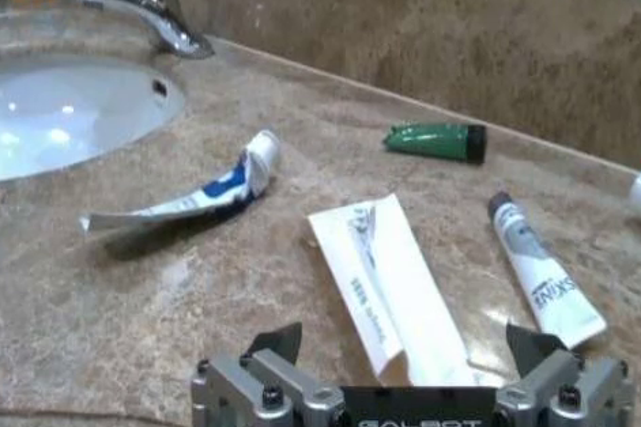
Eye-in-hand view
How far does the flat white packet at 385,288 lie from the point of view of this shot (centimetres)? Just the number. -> 27.3
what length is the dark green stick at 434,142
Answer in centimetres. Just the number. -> 9.9
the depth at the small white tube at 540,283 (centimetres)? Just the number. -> 28.1
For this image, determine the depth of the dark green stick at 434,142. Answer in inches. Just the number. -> 17.0
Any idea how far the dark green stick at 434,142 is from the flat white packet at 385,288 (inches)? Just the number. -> 7.3
